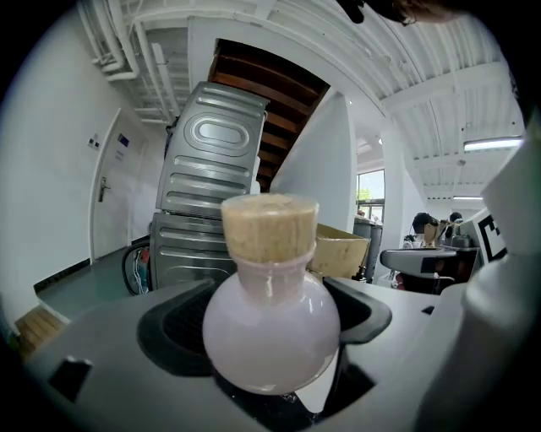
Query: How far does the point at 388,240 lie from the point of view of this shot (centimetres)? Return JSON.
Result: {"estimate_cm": 119.3}
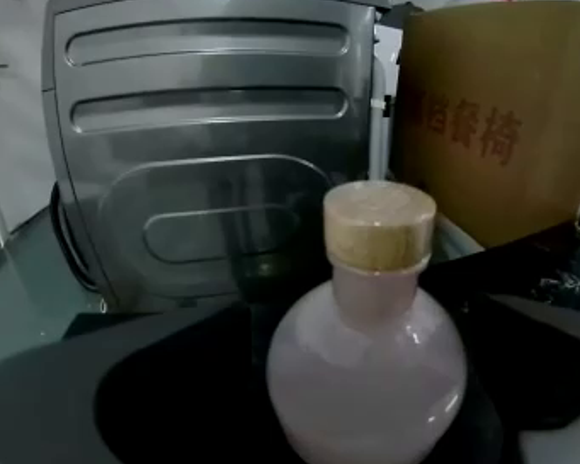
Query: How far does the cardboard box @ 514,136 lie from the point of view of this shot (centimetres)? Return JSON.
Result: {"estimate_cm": 26.6}
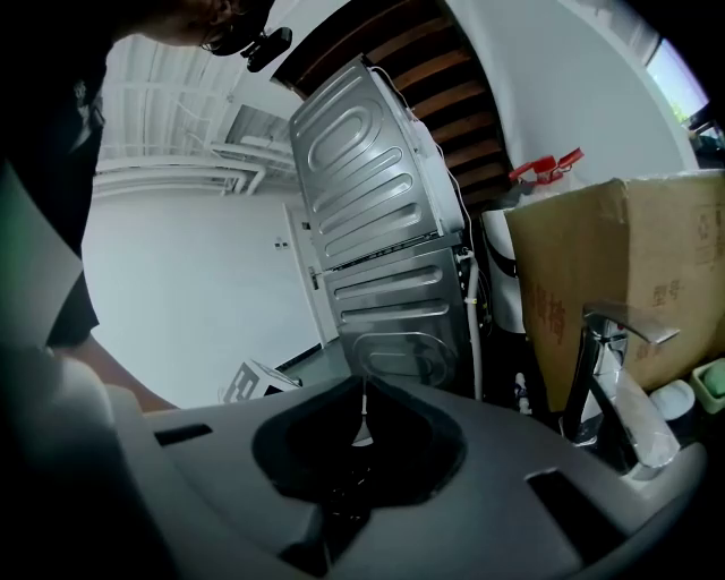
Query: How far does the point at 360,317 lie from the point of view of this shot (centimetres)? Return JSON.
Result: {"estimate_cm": 62.3}
